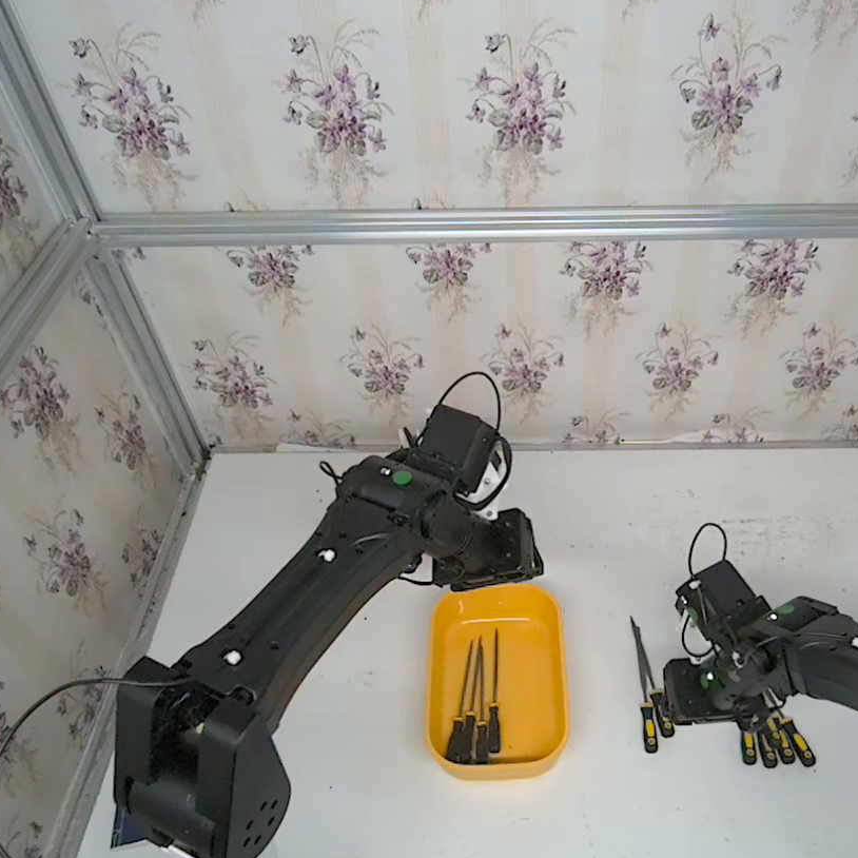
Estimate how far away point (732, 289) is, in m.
1.074
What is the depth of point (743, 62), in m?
0.861
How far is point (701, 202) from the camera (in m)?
0.976
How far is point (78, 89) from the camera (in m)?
0.848
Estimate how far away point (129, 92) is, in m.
0.857
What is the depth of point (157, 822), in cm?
48.4
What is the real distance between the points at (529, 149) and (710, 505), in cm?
56.1
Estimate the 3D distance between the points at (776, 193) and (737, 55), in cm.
17.4
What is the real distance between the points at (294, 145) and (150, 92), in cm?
15.7
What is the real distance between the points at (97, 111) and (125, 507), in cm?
50.3
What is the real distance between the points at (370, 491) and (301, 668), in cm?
14.6
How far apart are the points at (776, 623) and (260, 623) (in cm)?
42.6
